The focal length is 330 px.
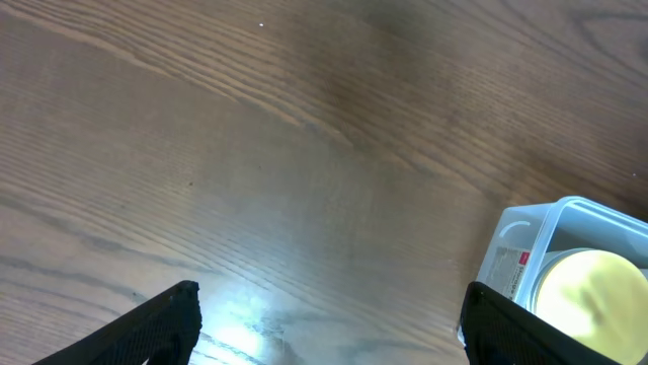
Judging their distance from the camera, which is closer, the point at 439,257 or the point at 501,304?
the point at 501,304

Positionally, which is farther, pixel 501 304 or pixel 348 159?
pixel 348 159

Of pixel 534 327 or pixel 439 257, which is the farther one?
pixel 439 257

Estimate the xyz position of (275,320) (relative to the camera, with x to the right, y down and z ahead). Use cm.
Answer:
(-5.4, 14.8, 35.4)

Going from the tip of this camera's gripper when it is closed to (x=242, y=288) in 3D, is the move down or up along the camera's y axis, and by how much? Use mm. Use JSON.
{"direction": "down", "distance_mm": 79}

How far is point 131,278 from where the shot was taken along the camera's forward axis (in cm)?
34.6

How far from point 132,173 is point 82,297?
139 mm

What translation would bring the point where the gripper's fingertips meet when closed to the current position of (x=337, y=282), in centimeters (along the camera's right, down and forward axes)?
(1.4, 7.5, 26.5)

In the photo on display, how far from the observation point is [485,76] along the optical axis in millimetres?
387

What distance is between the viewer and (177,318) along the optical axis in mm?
83

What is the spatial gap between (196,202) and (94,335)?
30.7 cm

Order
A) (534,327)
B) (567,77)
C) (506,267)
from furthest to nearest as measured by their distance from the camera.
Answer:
(567,77), (506,267), (534,327)

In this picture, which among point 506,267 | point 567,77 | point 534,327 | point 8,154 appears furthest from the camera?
point 567,77

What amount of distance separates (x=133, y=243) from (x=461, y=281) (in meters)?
0.362

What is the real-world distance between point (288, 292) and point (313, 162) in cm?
14.4

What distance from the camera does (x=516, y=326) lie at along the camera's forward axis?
6.8 centimetres

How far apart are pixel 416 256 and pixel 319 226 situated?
0.374 ft

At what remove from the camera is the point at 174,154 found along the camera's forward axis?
0.357m

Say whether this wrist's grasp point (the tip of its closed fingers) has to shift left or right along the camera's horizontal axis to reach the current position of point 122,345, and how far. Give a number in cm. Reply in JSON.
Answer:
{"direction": "left", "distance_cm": 3.8}

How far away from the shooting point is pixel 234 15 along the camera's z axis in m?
0.372

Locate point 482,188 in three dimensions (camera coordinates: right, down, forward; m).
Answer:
(0.181, 0.006, 0.379)

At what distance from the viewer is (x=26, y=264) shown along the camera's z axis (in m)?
0.340

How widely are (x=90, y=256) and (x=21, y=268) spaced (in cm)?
6.9

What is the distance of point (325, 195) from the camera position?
36.6cm

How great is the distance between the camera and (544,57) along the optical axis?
15.49 inches

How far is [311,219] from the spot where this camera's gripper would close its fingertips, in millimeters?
268

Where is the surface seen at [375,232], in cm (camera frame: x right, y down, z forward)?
(5.5, 5.5, 36.7)
